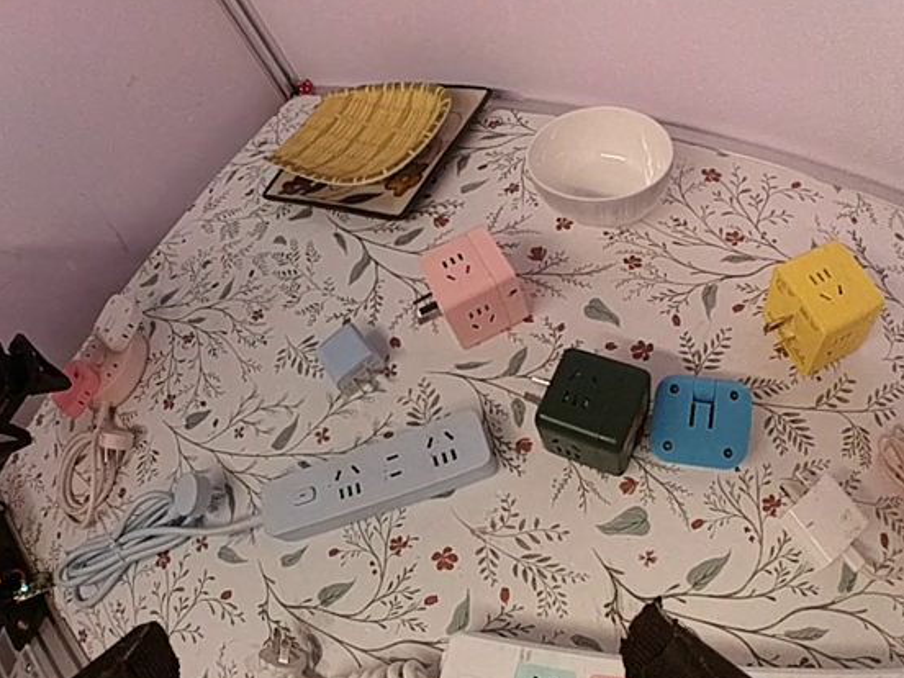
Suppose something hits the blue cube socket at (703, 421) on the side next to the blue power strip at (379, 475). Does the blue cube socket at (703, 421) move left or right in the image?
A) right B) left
A
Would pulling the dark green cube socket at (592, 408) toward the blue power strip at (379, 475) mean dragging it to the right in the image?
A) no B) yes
A
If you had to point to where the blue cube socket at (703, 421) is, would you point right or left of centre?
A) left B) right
B
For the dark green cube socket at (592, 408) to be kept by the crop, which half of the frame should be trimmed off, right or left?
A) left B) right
A
